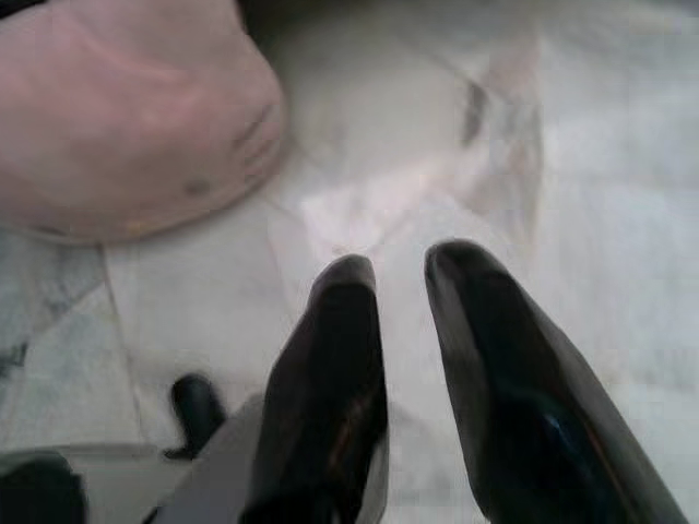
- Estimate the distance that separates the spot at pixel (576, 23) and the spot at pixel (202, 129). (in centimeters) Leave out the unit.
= 61.4
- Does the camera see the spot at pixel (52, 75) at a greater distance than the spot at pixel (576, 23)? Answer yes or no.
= no
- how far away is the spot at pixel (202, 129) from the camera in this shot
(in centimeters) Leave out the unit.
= 45.4
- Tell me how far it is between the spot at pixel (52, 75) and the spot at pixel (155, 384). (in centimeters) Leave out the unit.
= 44.1
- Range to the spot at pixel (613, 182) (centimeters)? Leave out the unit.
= 63.1
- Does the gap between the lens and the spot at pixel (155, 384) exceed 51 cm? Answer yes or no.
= yes
